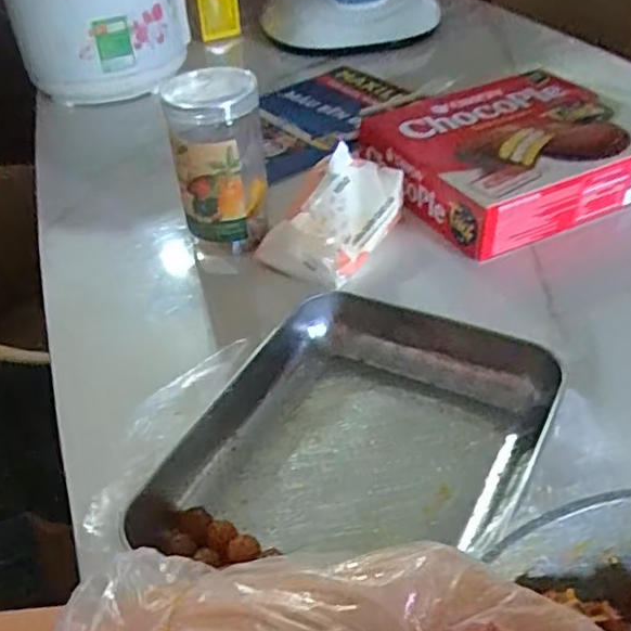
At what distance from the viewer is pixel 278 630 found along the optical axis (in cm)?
20.3

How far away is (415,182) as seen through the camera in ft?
2.18

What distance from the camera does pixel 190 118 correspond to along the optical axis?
0.57 meters

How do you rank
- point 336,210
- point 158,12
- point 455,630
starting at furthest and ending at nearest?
point 158,12 → point 336,210 → point 455,630

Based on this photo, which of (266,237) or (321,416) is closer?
(321,416)

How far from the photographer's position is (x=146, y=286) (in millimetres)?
654

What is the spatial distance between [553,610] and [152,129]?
93.2 centimetres

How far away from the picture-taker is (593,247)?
0.69 metres

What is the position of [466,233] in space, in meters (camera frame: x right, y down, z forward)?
(0.134, -0.072, 0.616)

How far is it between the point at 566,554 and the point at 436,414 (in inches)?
5.86

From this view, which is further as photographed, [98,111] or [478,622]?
[98,111]

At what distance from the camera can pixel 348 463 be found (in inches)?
17.65

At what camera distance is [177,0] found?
36.69 inches

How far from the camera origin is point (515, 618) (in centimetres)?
20.0

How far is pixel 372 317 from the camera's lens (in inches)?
20.05

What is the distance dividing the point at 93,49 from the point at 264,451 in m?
0.70

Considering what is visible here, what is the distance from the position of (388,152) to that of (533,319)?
0.24 metres

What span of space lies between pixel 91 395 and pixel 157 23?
1.794 ft

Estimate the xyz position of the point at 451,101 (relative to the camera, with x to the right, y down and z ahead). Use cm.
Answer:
(14.6, -23.1, 75.2)

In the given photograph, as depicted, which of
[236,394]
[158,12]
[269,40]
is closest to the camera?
[236,394]

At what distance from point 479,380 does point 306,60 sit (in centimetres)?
71.7

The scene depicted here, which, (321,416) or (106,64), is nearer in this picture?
(321,416)

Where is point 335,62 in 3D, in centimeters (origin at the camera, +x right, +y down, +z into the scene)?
(2.9, -38.6, 105.2)
